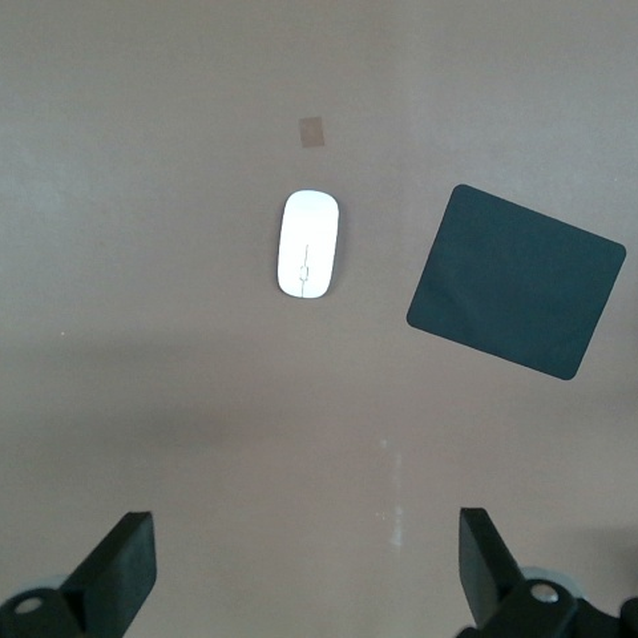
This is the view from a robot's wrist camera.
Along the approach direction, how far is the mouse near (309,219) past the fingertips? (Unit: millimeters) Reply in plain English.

Only counting the approach direction, the mouse near (309,219) is forward of the fingertip plane by 397 millimeters.

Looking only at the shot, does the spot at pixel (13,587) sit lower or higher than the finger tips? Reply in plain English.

The spot at pixel (13,587) is lower in the shot.

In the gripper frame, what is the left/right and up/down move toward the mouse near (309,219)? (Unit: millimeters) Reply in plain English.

To line the gripper up with the mouse near (309,219) in its own frame, it should move 25 millimeters left and 139 millimeters up.

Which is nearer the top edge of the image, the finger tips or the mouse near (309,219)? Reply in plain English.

The mouse near (309,219) is nearer the top of the image than the finger tips.

